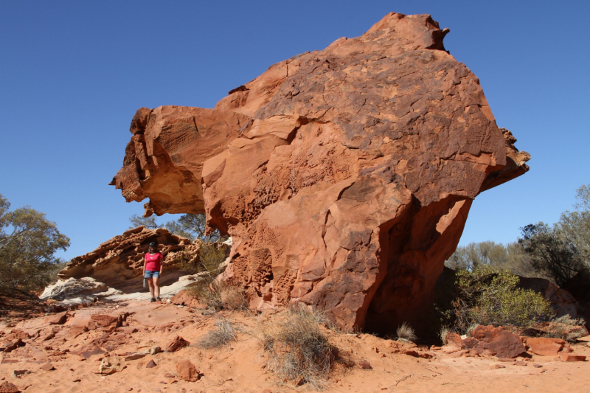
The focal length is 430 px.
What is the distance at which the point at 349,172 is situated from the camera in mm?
7133

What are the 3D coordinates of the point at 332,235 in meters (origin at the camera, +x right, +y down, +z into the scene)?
(0.56, 0.59, 6.45)

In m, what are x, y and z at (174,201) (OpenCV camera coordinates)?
(-3.25, 0.14, 11.52)

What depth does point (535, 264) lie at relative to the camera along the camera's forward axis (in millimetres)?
14375

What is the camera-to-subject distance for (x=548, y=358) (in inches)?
251

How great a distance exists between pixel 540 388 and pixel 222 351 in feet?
12.4

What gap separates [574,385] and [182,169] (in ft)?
27.4

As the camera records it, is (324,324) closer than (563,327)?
Yes

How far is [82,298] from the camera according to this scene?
10.2 meters

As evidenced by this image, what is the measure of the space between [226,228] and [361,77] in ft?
12.9

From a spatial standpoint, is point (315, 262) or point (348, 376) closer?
point (348, 376)

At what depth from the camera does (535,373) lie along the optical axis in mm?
5359

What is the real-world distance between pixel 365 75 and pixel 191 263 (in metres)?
6.04

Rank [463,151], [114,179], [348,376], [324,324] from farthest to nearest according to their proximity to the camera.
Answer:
1. [114,179]
2. [463,151]
3. [324,324]
4. [348,376]

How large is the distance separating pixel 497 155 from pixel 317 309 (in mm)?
4009

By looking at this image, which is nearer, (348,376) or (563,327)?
(348,376)

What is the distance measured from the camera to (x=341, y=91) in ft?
26.4

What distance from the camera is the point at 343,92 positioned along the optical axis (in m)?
8.01

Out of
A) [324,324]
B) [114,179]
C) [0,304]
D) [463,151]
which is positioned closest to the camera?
[324,324]

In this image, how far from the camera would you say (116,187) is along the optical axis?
11.3 metres

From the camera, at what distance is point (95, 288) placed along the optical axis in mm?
10602

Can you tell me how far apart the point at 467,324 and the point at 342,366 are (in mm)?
3771

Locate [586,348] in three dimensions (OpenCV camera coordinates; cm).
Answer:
(518, 270, 758)
